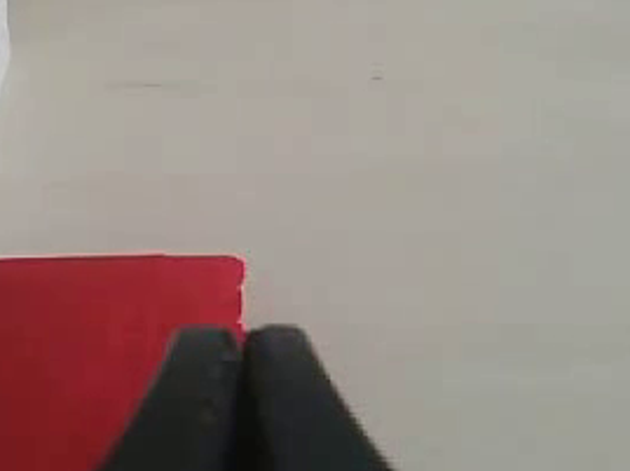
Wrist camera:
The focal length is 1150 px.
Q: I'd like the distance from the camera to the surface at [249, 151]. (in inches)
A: Roughly 20.4 in from the viewpoint.
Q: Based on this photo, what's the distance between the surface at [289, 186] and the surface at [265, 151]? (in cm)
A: About 3.0 cm, straight-line.
